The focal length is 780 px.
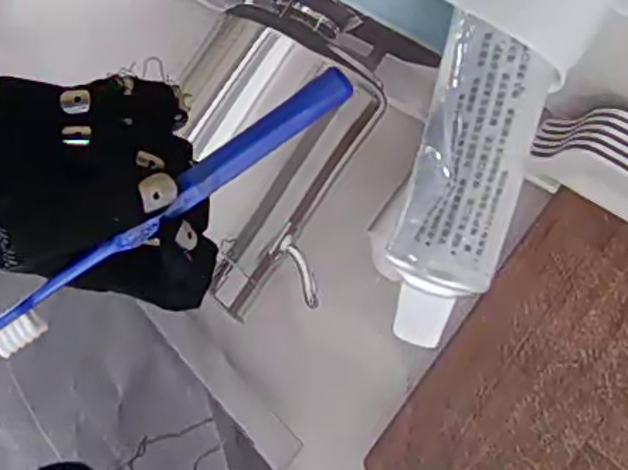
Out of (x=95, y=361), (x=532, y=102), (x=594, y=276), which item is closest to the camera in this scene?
(x=532, y=102)

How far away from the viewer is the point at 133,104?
1.091 ft

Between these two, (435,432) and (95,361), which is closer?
(435,432)

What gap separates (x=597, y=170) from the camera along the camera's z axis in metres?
0.53

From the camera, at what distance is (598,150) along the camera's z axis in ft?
1.73

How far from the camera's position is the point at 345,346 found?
2.152 ft

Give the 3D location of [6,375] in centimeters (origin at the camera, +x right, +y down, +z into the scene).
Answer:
(-35.5, 16.3, 86.8)

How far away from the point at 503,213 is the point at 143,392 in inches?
23.05

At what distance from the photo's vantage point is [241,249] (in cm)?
72.7

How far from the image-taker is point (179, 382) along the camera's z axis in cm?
74.1

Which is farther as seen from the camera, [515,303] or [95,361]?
[95,361]

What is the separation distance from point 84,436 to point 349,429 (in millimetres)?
301

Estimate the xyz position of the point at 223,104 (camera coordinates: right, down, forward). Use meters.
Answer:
(-0.093, -0.133, 0.771)

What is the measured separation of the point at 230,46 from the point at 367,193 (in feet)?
0.77

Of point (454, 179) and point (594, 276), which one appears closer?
point (454, 179)

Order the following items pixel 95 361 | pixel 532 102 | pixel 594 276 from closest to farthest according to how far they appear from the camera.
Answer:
pixel 532 102, pixel 594 276, pixel 95 361

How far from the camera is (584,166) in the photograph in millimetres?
537

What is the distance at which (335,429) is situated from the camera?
64.8 centimetres

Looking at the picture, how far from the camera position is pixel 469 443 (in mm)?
577

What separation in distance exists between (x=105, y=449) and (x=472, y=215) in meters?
0.62

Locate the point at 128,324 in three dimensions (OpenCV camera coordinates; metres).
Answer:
(-0.192, 0.092, 0.786)

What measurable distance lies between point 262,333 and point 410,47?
0.28m

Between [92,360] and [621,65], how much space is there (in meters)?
0.56
